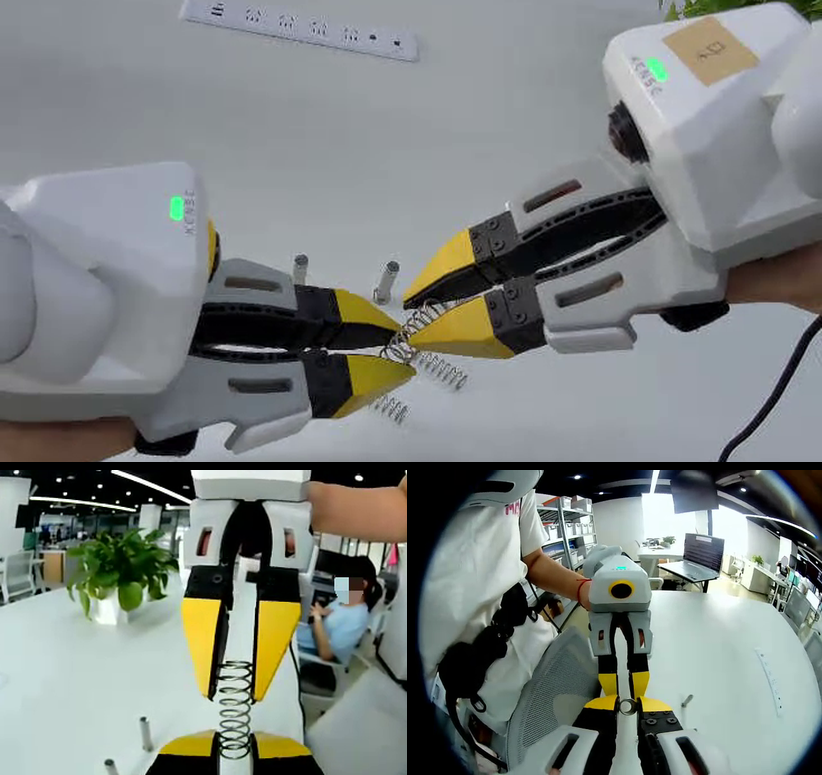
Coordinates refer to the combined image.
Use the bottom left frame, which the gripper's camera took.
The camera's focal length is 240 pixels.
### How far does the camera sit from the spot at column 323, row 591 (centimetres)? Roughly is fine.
about 241 centimetres

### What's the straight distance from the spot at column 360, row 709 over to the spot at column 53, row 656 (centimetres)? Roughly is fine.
about 62 centimetres

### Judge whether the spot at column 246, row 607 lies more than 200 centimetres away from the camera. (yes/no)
no

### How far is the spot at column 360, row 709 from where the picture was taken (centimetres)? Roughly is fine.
about 26 centimetres

